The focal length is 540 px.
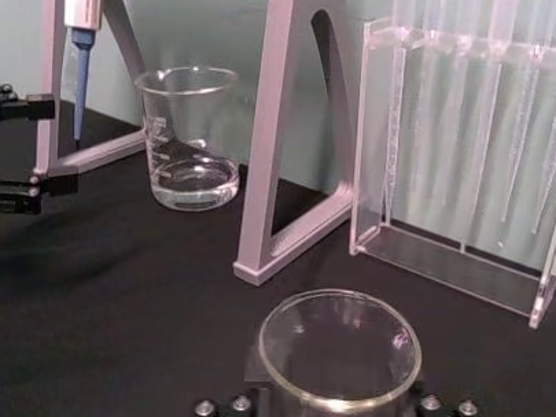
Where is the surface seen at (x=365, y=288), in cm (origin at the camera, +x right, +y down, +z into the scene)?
(6.7, 6.0, 40.7)

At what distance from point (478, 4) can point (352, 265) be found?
21.3 cm

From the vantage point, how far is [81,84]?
1.596 feet

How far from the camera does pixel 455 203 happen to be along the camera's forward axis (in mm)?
451

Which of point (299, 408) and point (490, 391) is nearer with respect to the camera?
point (299, 408)

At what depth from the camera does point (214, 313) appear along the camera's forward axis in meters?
0.385

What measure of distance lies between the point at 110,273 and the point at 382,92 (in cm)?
25.1

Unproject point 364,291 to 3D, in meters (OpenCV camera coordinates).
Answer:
(0.065, 0.062, 0.404)

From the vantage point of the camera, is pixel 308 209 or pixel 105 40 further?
pixel 105 40

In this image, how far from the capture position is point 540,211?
40.7 centimetres

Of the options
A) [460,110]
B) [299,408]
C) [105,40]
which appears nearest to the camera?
[299,408]

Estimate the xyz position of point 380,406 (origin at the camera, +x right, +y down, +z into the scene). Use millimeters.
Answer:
(27, 51, 139)

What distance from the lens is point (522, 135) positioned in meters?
0.389

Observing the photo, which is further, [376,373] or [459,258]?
[459,258]

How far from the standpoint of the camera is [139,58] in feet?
1.976

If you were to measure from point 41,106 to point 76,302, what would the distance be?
0.142 m

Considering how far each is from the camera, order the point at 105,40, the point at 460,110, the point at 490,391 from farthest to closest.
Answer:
the point at 105,40, the point at 460,110, the point at 490,391

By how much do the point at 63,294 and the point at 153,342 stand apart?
0.092 metres

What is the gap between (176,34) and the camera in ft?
1.984

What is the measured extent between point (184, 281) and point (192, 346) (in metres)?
0.070

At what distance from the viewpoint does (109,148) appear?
2.012 feet

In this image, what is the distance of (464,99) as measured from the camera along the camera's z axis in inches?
15.89

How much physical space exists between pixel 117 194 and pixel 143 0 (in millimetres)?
233
